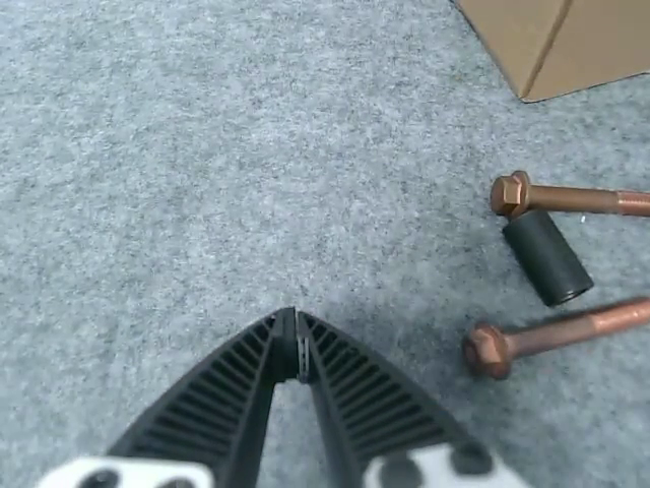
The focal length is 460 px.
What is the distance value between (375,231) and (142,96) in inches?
5.46

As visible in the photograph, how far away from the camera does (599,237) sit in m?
0.19

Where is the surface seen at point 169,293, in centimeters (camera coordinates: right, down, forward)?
(-6.2, 2.0, 18.4)

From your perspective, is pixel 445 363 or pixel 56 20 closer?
pixel 445 363

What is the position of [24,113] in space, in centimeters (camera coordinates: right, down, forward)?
(-15.1, -6.6, 23.2)

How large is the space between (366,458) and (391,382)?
0.02 m

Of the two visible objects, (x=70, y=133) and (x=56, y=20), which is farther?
(x=56, y=20)

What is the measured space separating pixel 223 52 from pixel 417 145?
11.7 cm

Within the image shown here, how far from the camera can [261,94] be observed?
0.23 m

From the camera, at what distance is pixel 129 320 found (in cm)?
18.0

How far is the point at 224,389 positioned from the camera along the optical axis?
0.312 ft

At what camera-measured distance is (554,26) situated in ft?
0.61

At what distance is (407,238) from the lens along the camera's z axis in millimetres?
191

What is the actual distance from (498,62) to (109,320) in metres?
0.21

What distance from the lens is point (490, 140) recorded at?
0.21 metres

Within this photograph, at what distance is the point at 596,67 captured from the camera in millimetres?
211

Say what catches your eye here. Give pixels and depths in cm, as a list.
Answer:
- loose black sleeve (548, 257): 16.8 cm
- cardboard box (548, 41): 19.1 cm

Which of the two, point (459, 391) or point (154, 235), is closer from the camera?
point (459, 391)
